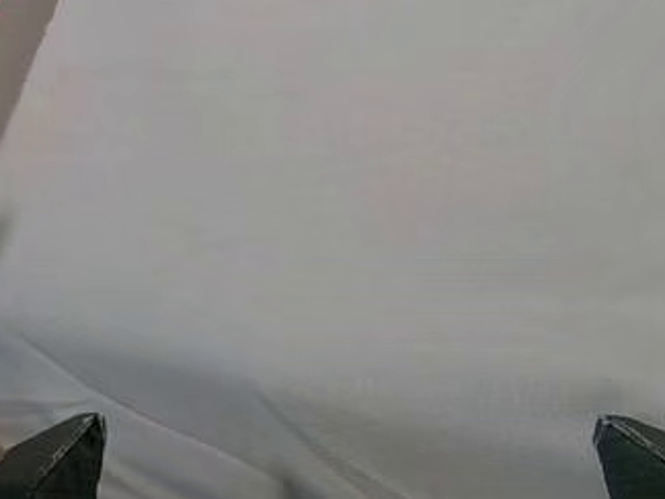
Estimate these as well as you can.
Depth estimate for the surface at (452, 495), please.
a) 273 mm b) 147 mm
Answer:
b
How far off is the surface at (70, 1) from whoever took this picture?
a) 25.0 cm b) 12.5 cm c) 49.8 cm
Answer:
a
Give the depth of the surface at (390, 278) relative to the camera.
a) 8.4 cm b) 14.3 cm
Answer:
b
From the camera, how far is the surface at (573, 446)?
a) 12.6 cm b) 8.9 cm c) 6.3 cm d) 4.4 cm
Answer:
a
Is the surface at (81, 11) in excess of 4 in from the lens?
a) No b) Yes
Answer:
b
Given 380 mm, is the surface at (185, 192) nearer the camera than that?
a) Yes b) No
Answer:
a
